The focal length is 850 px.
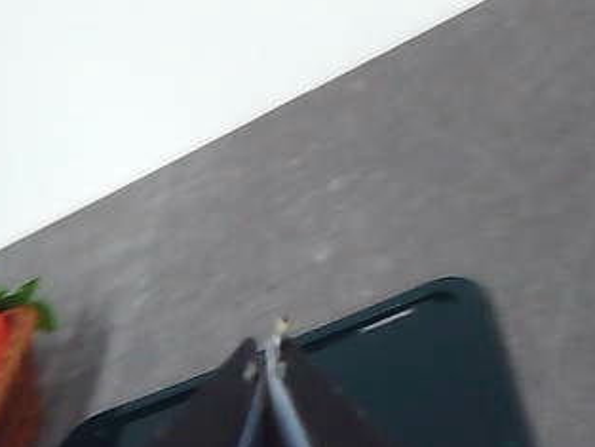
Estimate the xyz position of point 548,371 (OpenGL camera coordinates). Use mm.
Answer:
(112, -66, -392)

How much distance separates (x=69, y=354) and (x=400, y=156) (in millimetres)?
276

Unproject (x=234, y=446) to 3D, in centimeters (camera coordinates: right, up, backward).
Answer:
(-0.7, -2.5, -9.5)

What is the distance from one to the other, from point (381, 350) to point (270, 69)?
38.0cm

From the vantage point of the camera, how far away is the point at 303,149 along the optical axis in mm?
696

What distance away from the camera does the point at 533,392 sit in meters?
0.386

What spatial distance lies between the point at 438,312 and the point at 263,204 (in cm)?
23.2

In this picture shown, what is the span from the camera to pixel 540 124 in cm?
55.3

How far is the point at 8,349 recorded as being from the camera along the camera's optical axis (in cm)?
52.4

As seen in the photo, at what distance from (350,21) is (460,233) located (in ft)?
1.009

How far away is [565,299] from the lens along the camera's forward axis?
0.422 meters

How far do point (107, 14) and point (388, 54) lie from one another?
250 mm

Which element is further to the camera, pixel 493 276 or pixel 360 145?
pixel 360 145

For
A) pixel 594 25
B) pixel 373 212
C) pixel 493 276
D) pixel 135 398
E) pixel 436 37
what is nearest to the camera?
pixel 493 276

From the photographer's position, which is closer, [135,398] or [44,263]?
[135,398]

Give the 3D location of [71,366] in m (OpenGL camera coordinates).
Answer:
(-0.159, -0.100, -0.601)

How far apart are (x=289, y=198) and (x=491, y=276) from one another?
215 mm

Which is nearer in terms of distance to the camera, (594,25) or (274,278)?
(274,278)

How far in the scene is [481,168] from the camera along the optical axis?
0.548 meters

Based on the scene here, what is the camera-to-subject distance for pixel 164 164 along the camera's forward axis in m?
0.812

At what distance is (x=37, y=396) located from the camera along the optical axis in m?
0.556

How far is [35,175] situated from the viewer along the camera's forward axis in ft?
2.641

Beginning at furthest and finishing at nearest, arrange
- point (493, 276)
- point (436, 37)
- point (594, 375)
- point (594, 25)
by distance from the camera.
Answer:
point (436, 37) → point (594, 25) → point (493, 276) → point (594, 375)
